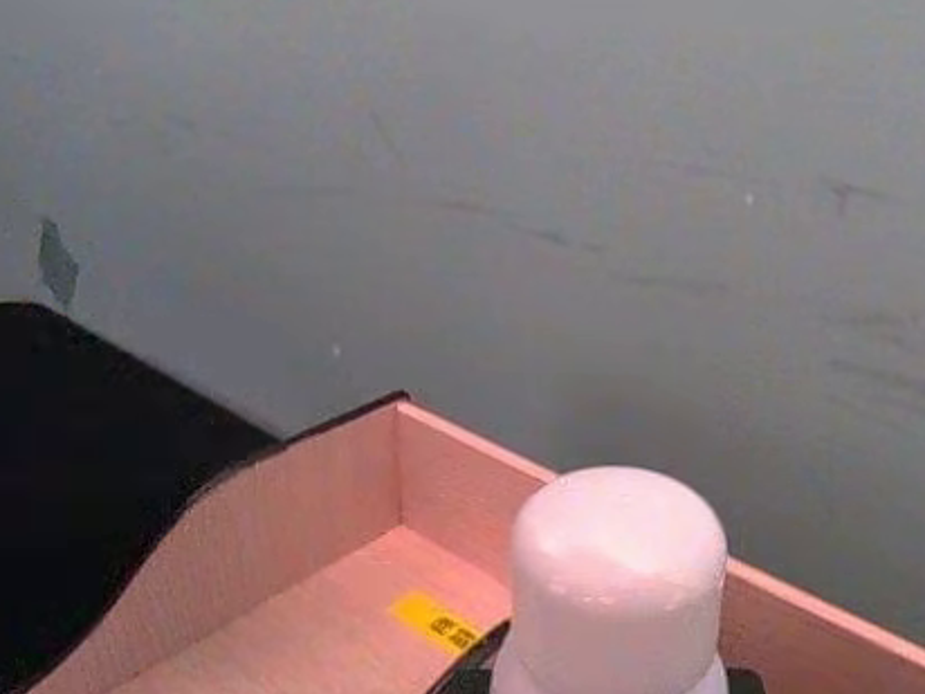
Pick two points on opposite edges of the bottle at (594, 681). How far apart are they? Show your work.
Physical size ≈ 3.8 cm
Opposite edges: (492, 681), (726, 681)
Apparent size = 726 − 492 = 234 px
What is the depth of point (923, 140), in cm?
26.6
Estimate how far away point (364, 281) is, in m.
0.459
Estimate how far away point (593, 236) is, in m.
0.357
